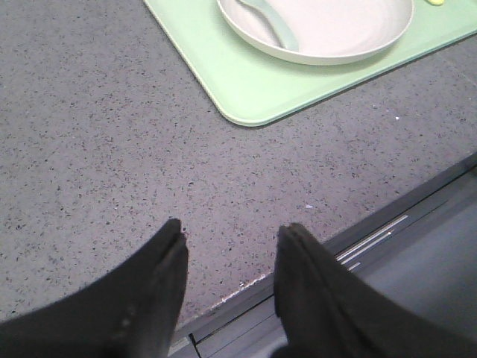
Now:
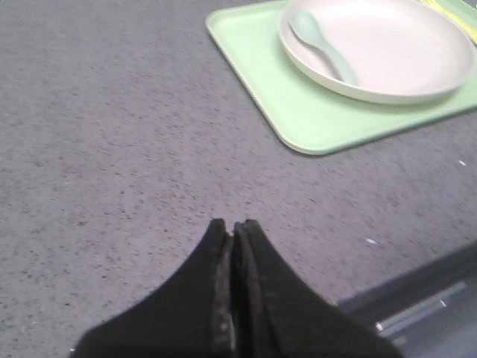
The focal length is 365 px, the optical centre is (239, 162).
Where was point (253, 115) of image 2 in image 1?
[192, 89]
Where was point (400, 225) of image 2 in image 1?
[337, 188]
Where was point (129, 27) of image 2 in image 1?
out of view
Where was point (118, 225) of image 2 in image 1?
[60, 222]
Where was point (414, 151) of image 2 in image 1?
[352, 111]
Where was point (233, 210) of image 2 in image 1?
[176, 193]
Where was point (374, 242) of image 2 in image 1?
[312, 207]
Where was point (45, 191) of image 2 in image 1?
out of view
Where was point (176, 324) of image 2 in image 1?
on the gripper
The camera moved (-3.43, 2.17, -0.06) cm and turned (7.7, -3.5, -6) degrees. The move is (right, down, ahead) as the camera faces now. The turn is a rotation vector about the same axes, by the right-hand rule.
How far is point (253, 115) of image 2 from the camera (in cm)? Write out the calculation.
In image 1: (192, 89)
Lens distortion: small
Without the rotation = (192, 89) rotated by (-7.7, 3.5, 6) degrees = (220, 136)
Shift in x = 220 - 253 = -33 px
Pixels from centre = 220 - 239 = -19 px
Depth = (focal length * move right - pixels from centre * move ahead) / shift = (365 * (-3.43) - (-19) * (-0.06)) / (-33) = (-1251.95 - 1.14) / (-33) = -1253.09 / (-33) = 38.0 cm
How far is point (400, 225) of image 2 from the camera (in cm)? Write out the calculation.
In image 1: (337, 188)
Lens distortion: small
Without the rotation = (337, 188) rotated by (-7.7, 3.5, 6) degrees = (358, 251)
Shift in x = 358 - 400 = -42 px
Pixels from centre = 358 - 239 = 119 px
Depth = (focal length * move right - pixels from centre * move ahead) / shift = (365 * (-3.43) - 119 * (-0.06)) / (-42) = (-1251.95 - (-7.14)) / (-42) = -1244.81 / (-42) = 29.6 cm
